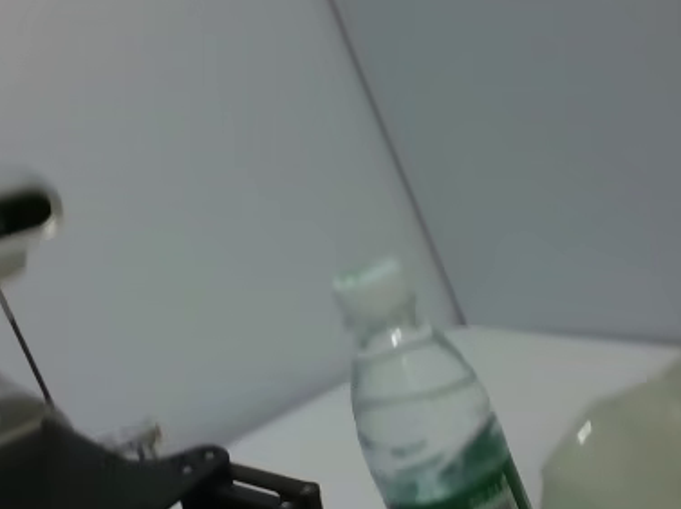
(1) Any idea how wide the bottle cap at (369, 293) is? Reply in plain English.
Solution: The bottle cap at (369, 293) measures 0.030 metres across.
